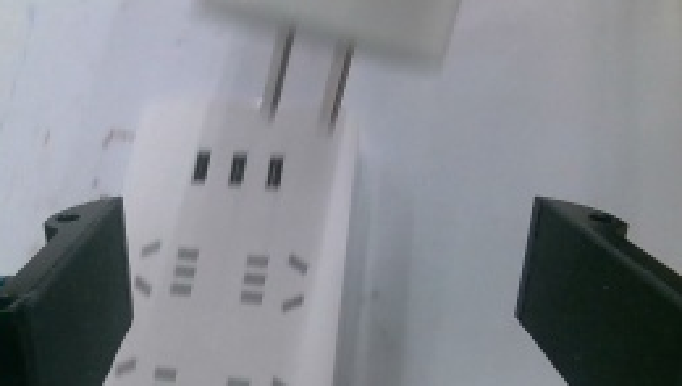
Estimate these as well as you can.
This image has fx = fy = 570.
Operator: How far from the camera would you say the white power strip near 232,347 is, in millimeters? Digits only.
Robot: 185
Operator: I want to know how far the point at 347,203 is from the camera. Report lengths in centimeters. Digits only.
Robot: 20.5
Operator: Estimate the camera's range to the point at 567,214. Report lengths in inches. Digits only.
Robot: 4.0
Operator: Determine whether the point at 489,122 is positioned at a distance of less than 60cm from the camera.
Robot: Yes.
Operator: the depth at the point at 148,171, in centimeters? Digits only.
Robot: 21.0
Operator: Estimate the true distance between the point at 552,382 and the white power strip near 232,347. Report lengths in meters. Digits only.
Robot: 0.114
